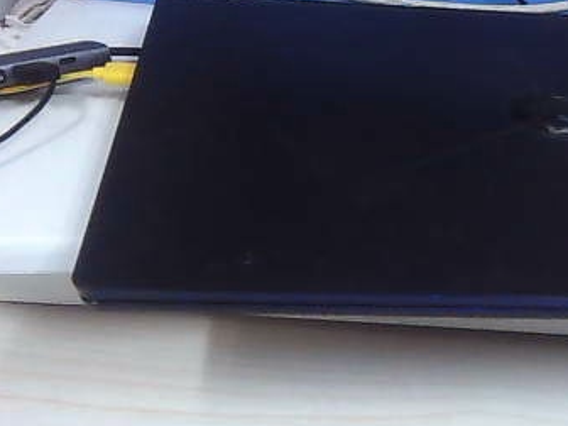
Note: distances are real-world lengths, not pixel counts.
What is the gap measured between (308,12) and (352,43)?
0.136ft

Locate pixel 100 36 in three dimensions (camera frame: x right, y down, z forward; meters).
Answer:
(-0.097, -0.094, 0.430)

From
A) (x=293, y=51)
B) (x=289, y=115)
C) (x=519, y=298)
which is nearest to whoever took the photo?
(x=519, y=298)

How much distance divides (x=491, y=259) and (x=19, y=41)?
29.2 cm

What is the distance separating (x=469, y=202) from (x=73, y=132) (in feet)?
0.568

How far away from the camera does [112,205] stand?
259 millimetres

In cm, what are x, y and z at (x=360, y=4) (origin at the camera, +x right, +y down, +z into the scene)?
(4.2, -11.4, 43.0)

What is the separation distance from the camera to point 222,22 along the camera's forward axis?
1.288 feet

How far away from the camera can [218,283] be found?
22.8cm

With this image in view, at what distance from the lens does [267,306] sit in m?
0.225

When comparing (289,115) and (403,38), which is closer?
(289,115)

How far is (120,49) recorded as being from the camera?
38.9 centimetres

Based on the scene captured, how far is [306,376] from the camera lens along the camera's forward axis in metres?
0.286

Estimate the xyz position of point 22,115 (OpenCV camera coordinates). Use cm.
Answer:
(-11.4, -4.2, 35.1)

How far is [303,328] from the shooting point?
0.305 meters

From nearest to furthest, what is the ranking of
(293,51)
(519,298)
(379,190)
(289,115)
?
(519,298) → (379,190) → (289,115) → (293,51)

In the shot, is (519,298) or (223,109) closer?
(519,298)

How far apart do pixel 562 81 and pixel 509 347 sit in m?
0.131

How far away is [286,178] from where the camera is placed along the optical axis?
277 millimetres

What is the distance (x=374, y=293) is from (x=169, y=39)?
197 millimetres

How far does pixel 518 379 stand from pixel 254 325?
0.347ft

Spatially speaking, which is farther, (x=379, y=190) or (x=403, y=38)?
(x=403, y=38)

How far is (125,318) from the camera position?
30.9 centimetres
